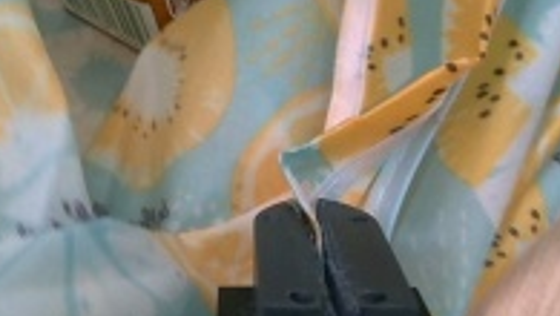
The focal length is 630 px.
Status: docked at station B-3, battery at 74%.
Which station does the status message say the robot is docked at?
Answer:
Station B-3
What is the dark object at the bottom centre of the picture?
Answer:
The gripper's jaws
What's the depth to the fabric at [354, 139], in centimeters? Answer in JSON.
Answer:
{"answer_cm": 10.5}
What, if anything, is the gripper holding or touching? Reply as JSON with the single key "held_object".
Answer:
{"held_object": "patterned fabric"}
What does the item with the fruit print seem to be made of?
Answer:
It seems to be made of thin, soft fabric.
